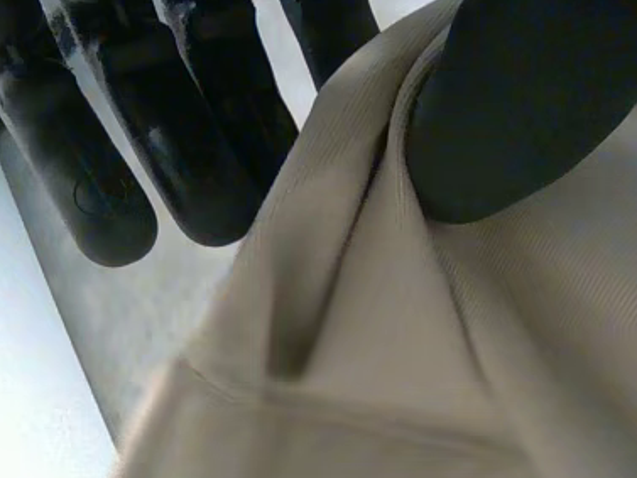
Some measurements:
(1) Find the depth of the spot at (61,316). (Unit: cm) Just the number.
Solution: 93
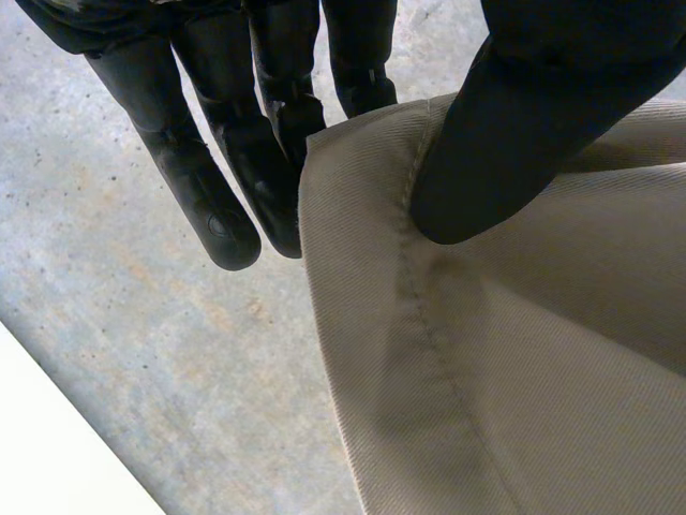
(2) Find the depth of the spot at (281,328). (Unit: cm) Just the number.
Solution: 68
